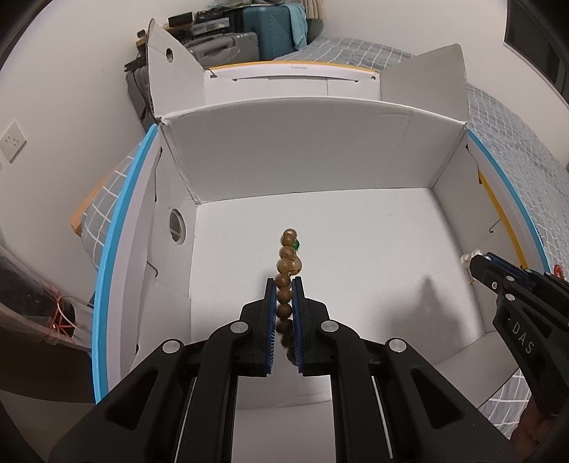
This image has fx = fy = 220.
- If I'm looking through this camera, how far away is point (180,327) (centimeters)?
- It's roughly 16 centimeters from the lens.
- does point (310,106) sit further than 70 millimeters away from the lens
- yes
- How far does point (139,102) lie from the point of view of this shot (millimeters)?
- Approximately 505 millimeters.
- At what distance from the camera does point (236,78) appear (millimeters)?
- Its depth is about 316 millimeters.
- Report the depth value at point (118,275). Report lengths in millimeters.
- It's roughly 92 millimeters from the lens.
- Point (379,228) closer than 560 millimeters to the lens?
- yes
